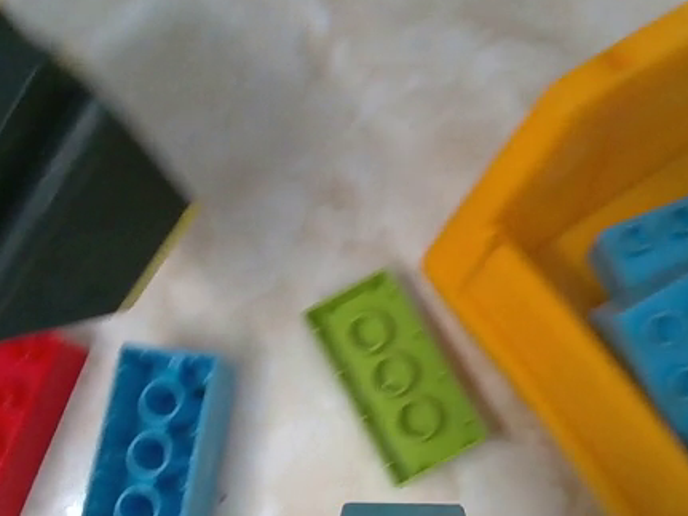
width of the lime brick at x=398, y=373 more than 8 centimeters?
no
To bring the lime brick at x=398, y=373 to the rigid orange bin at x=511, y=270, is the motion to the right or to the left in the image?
right
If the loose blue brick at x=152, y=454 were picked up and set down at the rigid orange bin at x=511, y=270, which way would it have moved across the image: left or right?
right
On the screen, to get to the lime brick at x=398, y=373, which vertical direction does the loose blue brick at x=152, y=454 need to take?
up
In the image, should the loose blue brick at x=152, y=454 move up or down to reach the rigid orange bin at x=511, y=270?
up
